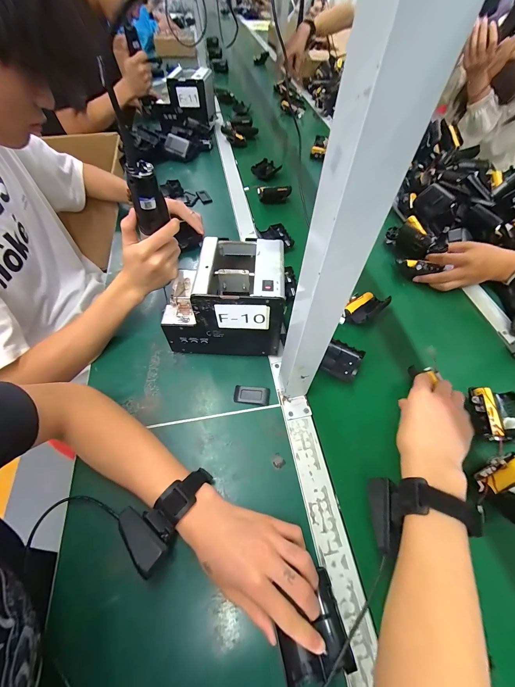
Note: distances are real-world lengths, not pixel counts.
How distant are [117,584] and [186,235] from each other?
59.2cm

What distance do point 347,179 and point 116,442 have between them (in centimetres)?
36.3

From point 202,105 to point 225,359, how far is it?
3.038 ft

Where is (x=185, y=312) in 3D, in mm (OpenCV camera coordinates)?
(-111, -48, 420)

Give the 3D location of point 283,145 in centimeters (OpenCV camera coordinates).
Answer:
(12.6, -95.6, 131.6)

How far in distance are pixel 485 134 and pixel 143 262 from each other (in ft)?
3.939

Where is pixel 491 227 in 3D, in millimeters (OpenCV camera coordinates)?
(507, -252, 590)

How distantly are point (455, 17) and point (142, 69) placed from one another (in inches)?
47.62

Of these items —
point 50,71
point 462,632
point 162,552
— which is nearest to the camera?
point 462,632

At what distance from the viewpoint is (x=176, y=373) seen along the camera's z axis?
45.6 centimetres

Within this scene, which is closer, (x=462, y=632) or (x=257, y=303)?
(x=462, y=632)

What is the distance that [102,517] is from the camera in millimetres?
340

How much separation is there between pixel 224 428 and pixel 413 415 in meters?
0.253

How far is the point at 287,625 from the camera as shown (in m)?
0.257

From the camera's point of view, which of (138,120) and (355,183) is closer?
(355,183)

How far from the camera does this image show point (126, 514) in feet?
1.030

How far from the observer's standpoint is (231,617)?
11.64 inches

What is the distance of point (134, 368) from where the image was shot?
1.505ft

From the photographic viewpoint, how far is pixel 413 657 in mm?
188

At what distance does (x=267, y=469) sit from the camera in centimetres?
37.7

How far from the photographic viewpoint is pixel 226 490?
0.361 meters

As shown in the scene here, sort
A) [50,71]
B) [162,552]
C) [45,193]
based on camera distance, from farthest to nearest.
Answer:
[45,193], [50,71], [162,552]

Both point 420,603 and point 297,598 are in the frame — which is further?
point 297,598
